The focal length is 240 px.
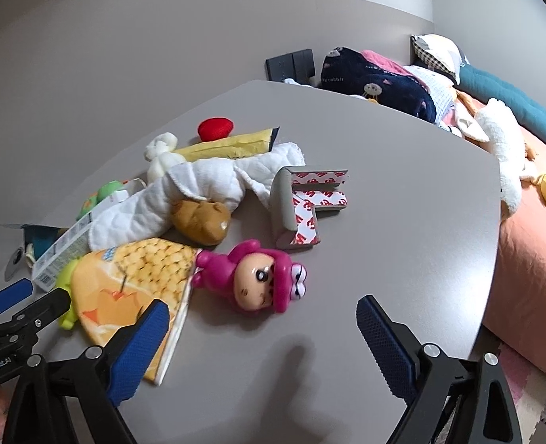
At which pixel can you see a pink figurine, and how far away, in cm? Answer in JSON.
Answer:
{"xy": [261, 280], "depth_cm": 12.9}

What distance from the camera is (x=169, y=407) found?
109mm

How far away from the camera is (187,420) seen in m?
0.104

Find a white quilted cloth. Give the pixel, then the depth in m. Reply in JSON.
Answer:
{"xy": [182, 192], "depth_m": 0.175}

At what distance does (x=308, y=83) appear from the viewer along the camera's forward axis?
0.588m

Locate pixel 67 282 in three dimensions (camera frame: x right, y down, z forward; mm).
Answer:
(-169, 48, 143)

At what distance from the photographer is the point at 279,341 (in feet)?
0.445

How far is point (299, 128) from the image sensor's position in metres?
0.295

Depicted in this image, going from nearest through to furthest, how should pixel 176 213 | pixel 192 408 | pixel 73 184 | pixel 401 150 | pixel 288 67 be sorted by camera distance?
pixel 192 408 → pixel 176 213 → pixel 401 150 → pixel 73 184 → pixel 288 67

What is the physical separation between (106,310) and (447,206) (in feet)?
0.953

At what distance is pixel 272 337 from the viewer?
0.138 metres

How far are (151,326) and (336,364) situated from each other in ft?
0.339

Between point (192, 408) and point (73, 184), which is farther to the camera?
point (73, 184)

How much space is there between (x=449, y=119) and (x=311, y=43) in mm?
566

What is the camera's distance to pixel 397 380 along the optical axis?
0.064 m

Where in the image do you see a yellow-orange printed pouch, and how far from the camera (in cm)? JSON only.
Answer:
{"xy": [134, 284], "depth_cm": 14.0}

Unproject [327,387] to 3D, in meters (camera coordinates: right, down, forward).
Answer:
(0.033, 0.094, 0.113)

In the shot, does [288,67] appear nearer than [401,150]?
No

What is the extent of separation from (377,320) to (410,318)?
0.068 m

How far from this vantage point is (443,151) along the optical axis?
0.791ft

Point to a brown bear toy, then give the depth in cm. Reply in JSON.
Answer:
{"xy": [201, 220], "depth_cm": 16.5}

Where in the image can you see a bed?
(530,268)
